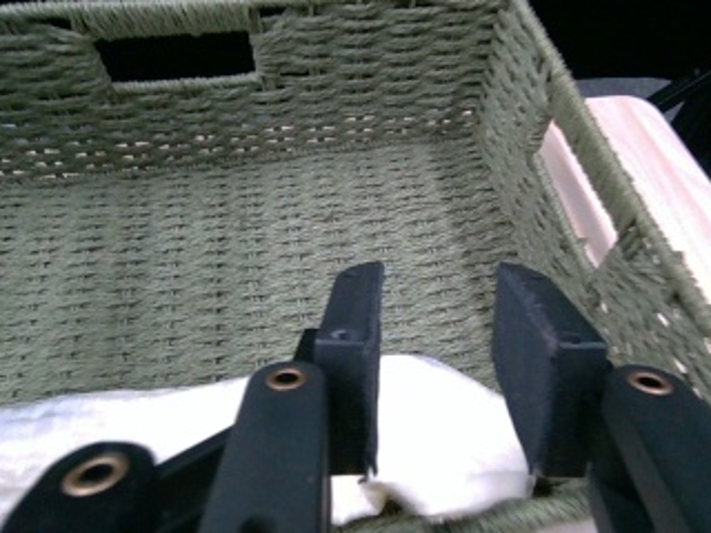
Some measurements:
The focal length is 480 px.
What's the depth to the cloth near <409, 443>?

Around 7.9 inches.

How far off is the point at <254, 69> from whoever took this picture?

Around 11.7 inches.

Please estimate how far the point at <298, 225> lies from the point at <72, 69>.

Around 5.8 inches.

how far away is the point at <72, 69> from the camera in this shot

Around 10.5 inches.

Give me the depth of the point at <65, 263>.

Around 11.8 inches.

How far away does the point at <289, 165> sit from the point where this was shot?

Around 13.5 inches.

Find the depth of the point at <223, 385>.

Around 9.4 inches.

